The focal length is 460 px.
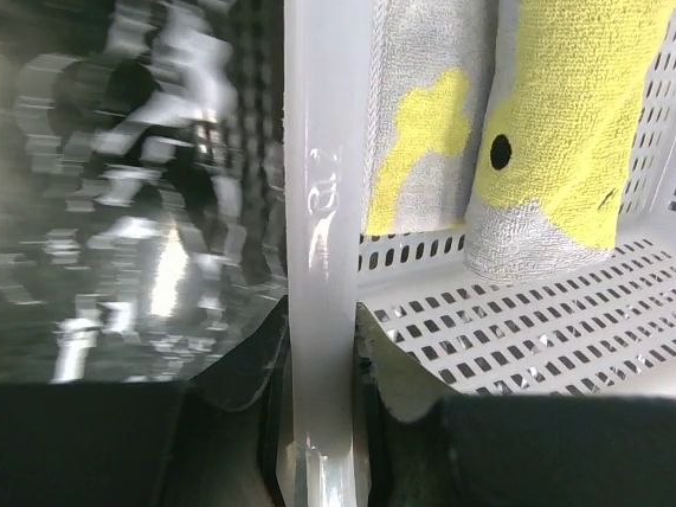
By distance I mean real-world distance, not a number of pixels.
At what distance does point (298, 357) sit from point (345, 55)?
0.203 ft

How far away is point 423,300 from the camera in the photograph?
0.755ft

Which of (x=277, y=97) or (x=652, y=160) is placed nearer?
(x=277, y=97)

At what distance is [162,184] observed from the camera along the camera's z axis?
17.8cm

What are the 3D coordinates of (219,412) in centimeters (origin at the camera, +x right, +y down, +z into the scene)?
(-1.1, 1.5, 4.3)

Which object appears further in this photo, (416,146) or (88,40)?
(416,146)

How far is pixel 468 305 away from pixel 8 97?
206 millimetres

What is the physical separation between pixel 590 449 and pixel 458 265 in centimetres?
21.9

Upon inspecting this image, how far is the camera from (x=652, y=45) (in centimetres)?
15.8

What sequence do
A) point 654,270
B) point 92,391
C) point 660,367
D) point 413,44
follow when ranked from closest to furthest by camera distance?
1. point 92,391
2. point 413,44
3. point 660,367
4. point 654,270

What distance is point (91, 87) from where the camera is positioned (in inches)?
6.06

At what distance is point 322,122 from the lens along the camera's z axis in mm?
84

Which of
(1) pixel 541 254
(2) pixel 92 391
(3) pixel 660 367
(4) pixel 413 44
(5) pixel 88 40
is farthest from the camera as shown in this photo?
(3) pixel 660 367

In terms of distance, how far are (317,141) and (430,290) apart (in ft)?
0.532

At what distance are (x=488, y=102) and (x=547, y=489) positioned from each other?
182 mm

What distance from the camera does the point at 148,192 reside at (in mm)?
177

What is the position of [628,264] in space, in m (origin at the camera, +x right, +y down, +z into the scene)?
(0.180, 0.007, 0.286)

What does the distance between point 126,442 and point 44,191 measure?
161mm

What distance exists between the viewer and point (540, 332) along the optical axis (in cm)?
22.6

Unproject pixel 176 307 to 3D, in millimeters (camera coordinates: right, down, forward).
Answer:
(-71, 24, 202)

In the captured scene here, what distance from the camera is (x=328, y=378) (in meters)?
0.104

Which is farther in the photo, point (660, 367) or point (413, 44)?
point (660, 367)

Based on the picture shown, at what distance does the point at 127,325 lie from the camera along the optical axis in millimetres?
195
